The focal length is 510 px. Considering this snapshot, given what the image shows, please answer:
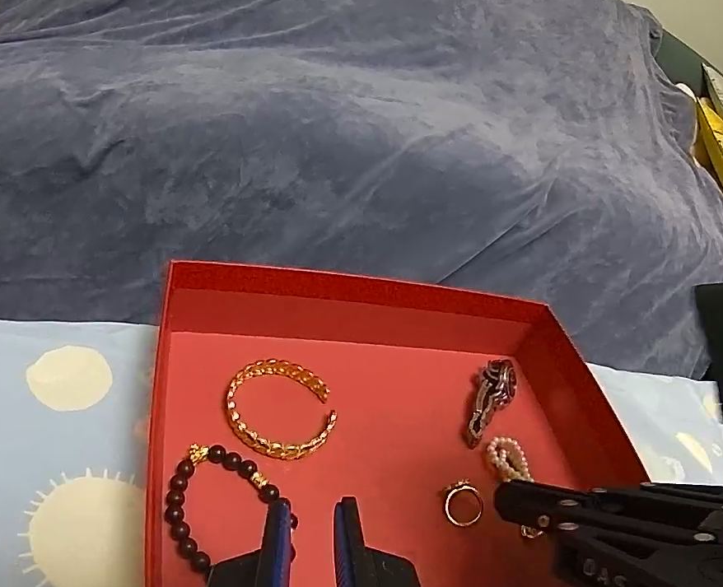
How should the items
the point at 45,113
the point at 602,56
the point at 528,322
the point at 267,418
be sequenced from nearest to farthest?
the point at 267,418, the point at 528,322, the point at 45,113, the point at 602,56

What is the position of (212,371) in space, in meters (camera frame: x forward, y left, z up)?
(0.261, 0.079, -0.040)

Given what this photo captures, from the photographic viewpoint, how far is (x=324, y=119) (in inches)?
27.64

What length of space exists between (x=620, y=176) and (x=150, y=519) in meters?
1.057

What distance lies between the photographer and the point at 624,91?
1201mm

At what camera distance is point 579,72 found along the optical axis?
1.162 metres

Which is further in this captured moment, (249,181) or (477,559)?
(249,181)

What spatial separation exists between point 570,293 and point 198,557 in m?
0.834

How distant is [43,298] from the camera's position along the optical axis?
0.674 m

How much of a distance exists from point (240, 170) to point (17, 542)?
586mm

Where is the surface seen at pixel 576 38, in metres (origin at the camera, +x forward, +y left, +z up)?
(1.196, -0.593, 0.725)

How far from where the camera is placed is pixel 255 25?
90.1 centimetres

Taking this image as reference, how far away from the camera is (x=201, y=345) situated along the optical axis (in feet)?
0.900

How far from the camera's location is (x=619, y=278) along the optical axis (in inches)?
35.20

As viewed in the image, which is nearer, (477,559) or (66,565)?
(66,565)

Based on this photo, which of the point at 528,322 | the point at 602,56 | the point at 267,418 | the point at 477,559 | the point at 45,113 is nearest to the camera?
the point at 477,559

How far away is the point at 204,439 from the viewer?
0.227m

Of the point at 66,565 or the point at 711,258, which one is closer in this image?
the point at 66,565

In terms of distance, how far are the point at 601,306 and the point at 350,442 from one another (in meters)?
0.795

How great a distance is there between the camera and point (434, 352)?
328 mm

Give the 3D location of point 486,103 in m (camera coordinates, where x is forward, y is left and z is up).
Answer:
(0.983, -0.257, 0.397)

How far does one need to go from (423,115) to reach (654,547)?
2.505 ft

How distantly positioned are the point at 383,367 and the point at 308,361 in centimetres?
4.6
